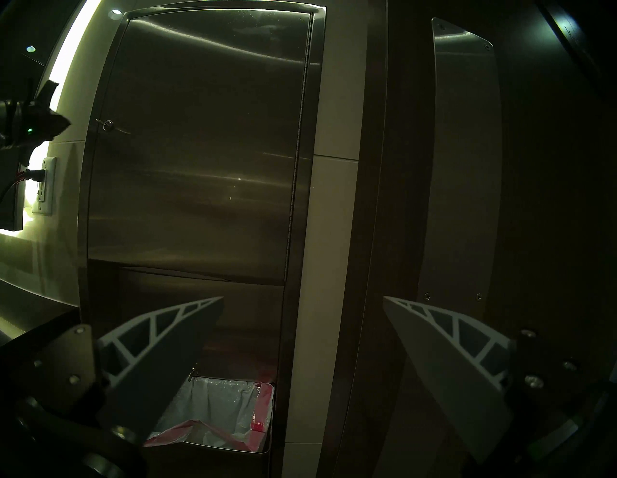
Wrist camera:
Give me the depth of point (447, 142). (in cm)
36.9 centimetres
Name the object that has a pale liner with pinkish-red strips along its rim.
a waste bin
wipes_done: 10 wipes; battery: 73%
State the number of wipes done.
10 wipes
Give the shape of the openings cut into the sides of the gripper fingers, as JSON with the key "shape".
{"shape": "roughly triangular"}
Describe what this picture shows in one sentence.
A gripper with two grey fingers faces a metal wall panel with a lined waste bin below it, beside a dark surface with a metal plate, in a dimly lit room.
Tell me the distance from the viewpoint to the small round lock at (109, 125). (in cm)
37.6 centimetres
